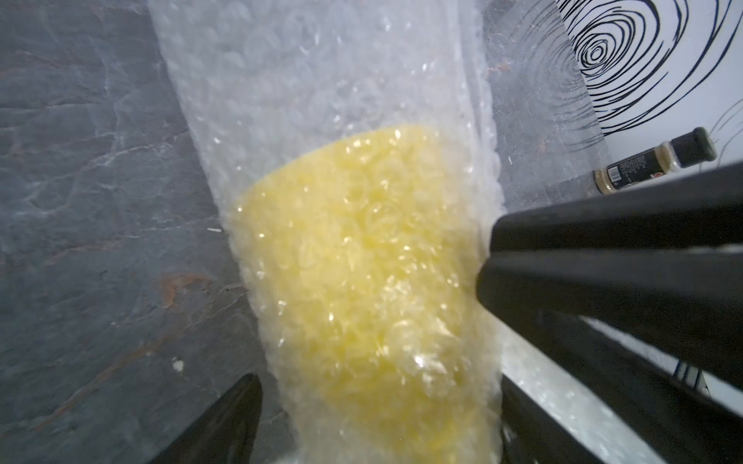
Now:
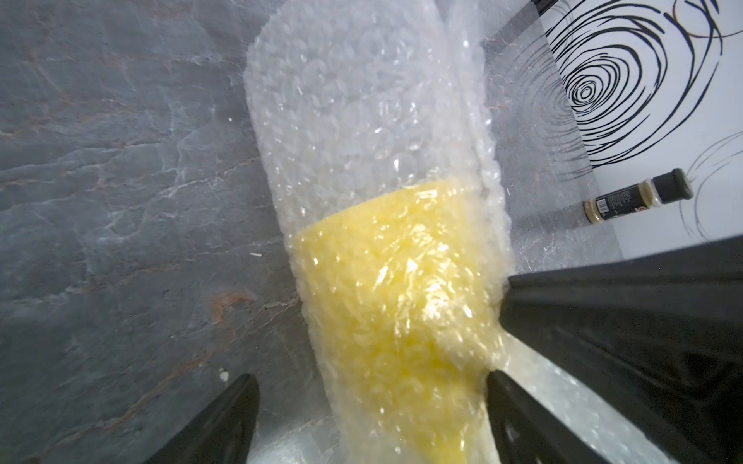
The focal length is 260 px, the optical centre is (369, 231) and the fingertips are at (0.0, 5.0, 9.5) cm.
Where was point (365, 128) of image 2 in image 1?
[317, 60]
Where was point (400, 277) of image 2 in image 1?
[367, 241]
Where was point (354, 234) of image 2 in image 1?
[307, 190]
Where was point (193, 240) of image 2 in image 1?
[137, 214]
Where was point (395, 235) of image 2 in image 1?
[359, 187]
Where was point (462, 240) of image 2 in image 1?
[443, 194]
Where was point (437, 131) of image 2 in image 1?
[408, 59]
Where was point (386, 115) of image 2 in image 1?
[343, 39]
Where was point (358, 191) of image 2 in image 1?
[308, 139]
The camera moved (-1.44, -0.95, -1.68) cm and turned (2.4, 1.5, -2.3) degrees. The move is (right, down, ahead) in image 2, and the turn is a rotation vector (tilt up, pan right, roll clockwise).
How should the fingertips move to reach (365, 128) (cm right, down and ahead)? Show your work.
Same point in image 1: (317, 60)
Lens distortion: small
Without the rotation = (317, 60) rotated by (-2.4, -1.5, 2.3) degrees = (318, 72)
Shift in y = 72 - 128 = -56 px
Pixels from centre = 72 - 231 = -159 px
Depth = (focal length · move down - pixels from centre · move ahead) / shift = (260 · (-0.95) - (-159) · (-1.68)) / (-56) = (-247 - 267.12) / (-56) = -514.12 / (-56) = 9.2 cm
Right of the camera ≈ -0.1 cm
Down from the camera ≈ -3.4 cm
From the fingertips = (right, down, depth) - fingertips = (-0.1, -3.4, 9.2) - (0.0, 5.0, 9.5) = (-0.1, -8.4, -0.3) cm
If I closed now, would that point be between the fingertips? no
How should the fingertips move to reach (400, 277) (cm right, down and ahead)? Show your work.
Same point in image 1: (367, 241)
Lens distortion: small
Without the rotation = (367, 241) rotated by (-2.4, -1.5, 2.3) degrees = (360, 252)
Shift in x = 360 - 400 = -40 px
Pixels from centre = 360 - 369 = -9 px
Depth = (focal length · move right - pixels from centre · move ahead) / shift = (260 · (-1.44) - (-9) · (-1.68)) / (-40) = (-374.4 - 15.12) / (-40) = -389.52 / (-40) = 9.7 cm
Right of the camera = (x - centre x) · depth / focal length = (400 - 369) · 9.7 / 260 = 1.2 cm
Down from the camera = (y - centre y) · depth / focal length = (277 - 231) · 9.7 / 260 = 1.7 cm
From the fingertips = (right, down, depth) - fingertips = (1.2, 1.7, 9.7) - (0.0, 5.0, 9.5) = (1.2, -3.3, 0.2) cm
If I closed now, would that point be between the fingertips? no
